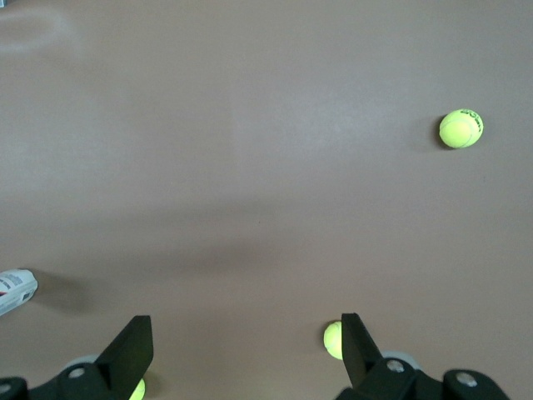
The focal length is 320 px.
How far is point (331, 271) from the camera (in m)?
0.653
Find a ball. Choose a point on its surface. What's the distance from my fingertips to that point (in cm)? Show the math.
Where the fingertips would meet: pixel (247, 318), depth ≈ 16.4 cm
Ball: pixel (461, 127), depth ≈ 55.2 cm
Forward = object depth - fingertip depth = 55.2 - 16.4 = 38.8 cm
Right of the fingertips ≈ 34.5 cm
Down from the fingertips ≈ -18.8 cm
Straight-line distance = √(forward² + right² + down²) = √(38.8² + 34.5² + (-18.8)²) = 55.2 cm
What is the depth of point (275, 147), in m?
0.623
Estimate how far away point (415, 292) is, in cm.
65.0
